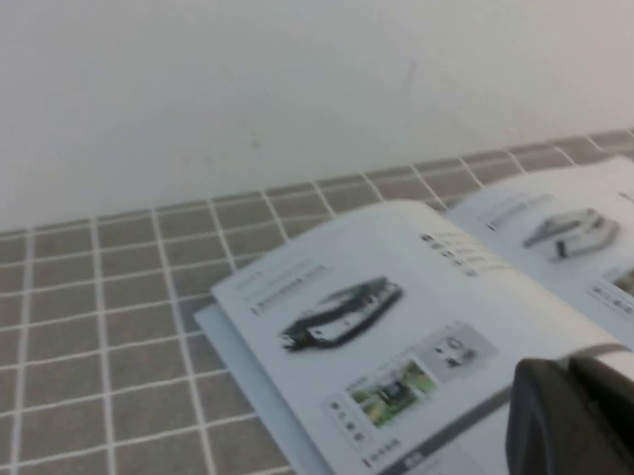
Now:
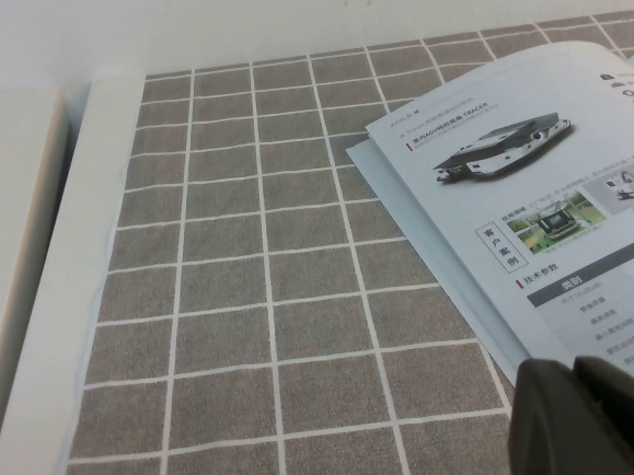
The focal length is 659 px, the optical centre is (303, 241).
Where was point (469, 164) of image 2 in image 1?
[311, 330]
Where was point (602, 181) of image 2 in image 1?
[431, 347]
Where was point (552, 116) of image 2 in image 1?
[381, 279]
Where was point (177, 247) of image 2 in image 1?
[12, 444]
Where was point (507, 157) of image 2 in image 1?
[345, 322]
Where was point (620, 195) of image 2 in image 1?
[448, 362]
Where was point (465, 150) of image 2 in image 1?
[307, 315]
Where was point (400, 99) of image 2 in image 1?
[245, 254]
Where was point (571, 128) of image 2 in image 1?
[399, 292]
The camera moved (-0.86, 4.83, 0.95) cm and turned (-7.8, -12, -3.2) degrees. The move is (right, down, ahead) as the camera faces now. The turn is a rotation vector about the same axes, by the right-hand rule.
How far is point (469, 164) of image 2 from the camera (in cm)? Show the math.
In image 1: (311, 330)
Lens distortion: small
Without the rotation = (311, 330) rotated by (7.8, 12, 3.2) degrees = (448, 245)
Disparity in y = 245 - 164 = 81 px
Pixels from centre = 245 - 241 = 4 px
Depth = (focal length * move down - pixels from centre * move ahead) / disparity = (659 * 4.83 - 4 * 0.95) / 81 = (3182.97 - 3.8) / 81 = 3179.17 / 81 = 39.2 cm
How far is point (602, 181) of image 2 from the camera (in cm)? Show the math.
In image 1: (431, 347)
Lens distortion: small
Without the rotation = (431, 347) rotated by (7.8, 12, 3.2) degrees = (576, 271)
Disparity in y = 271 - 181 = 90 px
Pixels from centre = 271 - 241 = 30 px
Depth = (focal length * move down - pixels from centre * move ahead) / disparity = (659 * 4.83 - 30 * 0.95) / 90 = (3182.97 - 28.5) / 90 = 3154.47 / 90 = 35.0 cm
